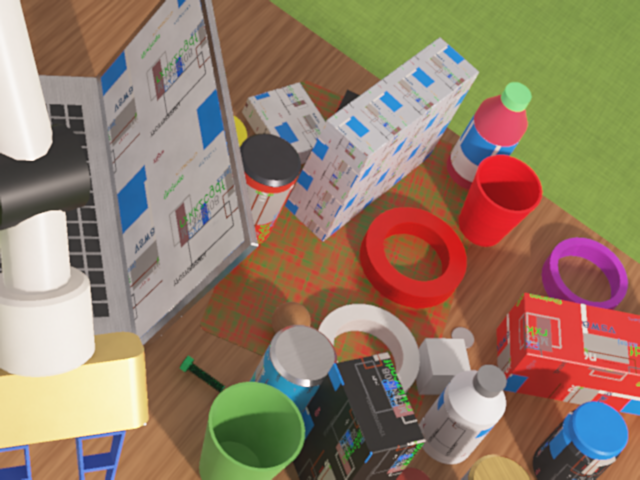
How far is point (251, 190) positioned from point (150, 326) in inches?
6.85

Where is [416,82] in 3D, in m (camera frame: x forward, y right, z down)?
(1.715, 0.101, -0.166)

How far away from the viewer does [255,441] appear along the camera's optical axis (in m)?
1.59

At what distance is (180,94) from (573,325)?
47.3 cm

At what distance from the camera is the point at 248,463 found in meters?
1.59

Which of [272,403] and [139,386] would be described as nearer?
[139,386]

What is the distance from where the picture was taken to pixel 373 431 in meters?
1.46

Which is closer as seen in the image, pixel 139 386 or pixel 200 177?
pixel 139 386

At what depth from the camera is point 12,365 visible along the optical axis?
101.5cm

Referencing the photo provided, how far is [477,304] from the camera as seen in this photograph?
1781 mm

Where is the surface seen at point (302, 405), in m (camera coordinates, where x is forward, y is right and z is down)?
(1.553, -0.017, 0.157)

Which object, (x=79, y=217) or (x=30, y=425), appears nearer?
(x=30, y=425)

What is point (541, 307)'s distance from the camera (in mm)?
1703

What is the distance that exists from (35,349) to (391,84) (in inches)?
30.49

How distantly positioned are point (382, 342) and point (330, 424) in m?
0.22

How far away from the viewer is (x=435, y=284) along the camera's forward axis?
1.75m

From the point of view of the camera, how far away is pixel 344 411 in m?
1.48
